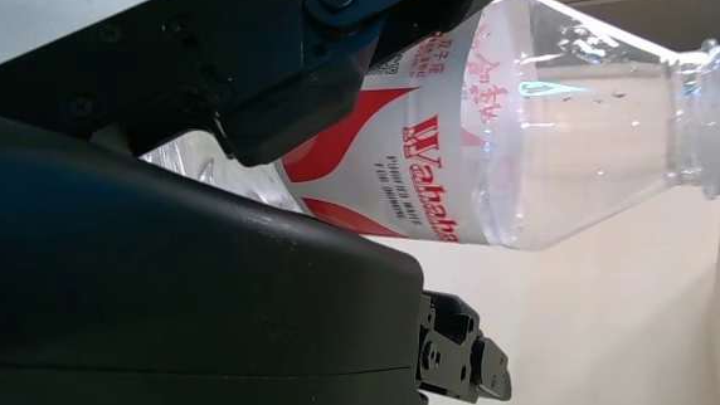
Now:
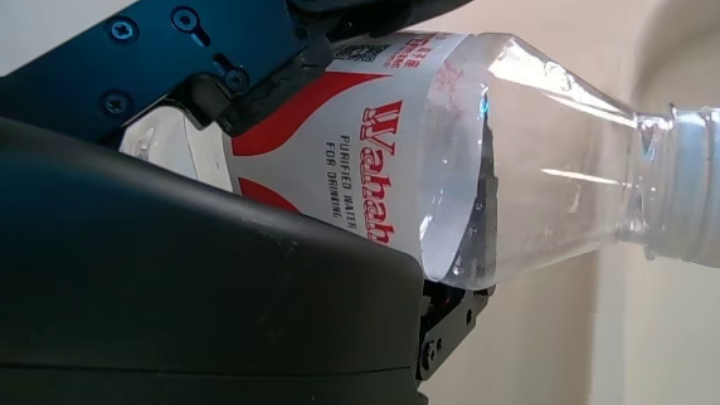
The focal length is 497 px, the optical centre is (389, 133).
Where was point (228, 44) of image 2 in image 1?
moved
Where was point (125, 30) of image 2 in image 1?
on the gripper
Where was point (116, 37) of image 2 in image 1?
on the gripper
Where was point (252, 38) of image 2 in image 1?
moved
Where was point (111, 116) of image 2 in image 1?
on the gripper
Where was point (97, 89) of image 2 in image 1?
on the gripper
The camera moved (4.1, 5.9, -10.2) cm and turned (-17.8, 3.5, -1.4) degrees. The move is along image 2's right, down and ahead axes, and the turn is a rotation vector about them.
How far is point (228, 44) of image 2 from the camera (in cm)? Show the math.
Match in image 1: it moved, so can't triangulate
Depth by eye: about 7.9 cm
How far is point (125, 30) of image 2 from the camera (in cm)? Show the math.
Match in image 1: it moves with the camera, so can't triangulate
Depth by eye: about 7.2 cm
